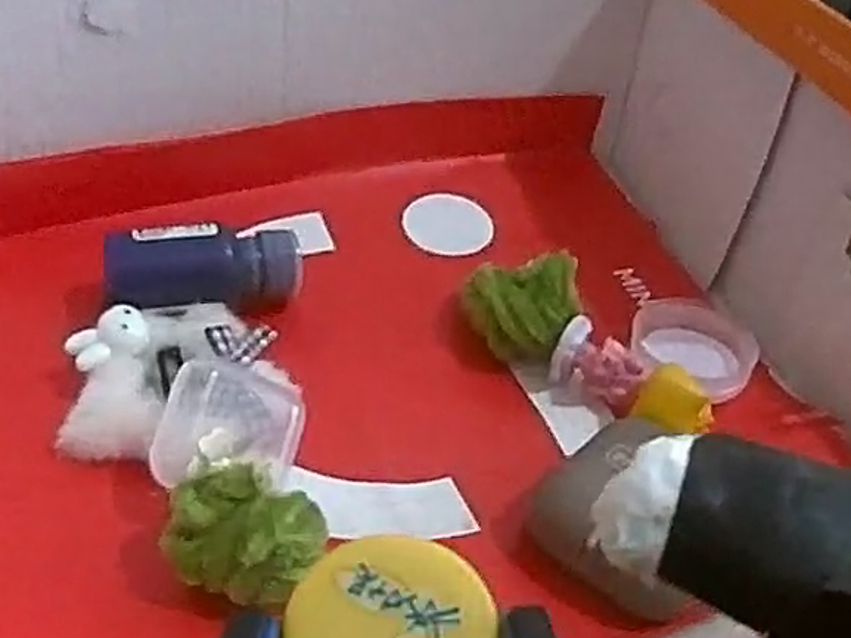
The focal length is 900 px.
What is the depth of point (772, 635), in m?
0.115
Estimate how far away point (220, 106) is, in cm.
28.5
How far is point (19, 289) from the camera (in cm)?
26.5
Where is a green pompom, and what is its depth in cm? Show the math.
Pixel: (241, 535)
Endpoints: (206, 595), (270, 480)
Apparent size = √((270 - 206)² + (595 - 480)²) = 132 px
Actual size ≈ 2.9 cm
Depth = focal length × actual size / apparent size = 900 × 2.9 / 132 = 19.8 cm
